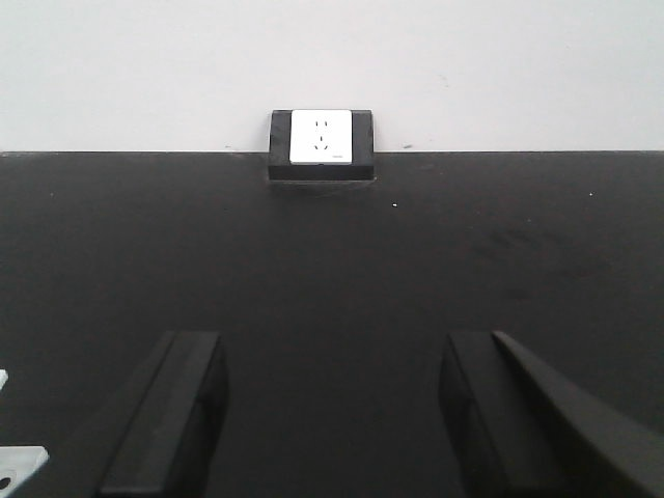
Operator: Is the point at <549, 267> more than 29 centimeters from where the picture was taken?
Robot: yes
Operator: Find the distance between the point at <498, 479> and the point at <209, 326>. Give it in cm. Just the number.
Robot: 43.8
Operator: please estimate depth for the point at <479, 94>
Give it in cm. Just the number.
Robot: 73.6
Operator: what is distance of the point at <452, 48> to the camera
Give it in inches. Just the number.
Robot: 27.5
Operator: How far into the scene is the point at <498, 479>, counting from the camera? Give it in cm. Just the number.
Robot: 7.8
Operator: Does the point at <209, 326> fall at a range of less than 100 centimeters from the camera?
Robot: yes
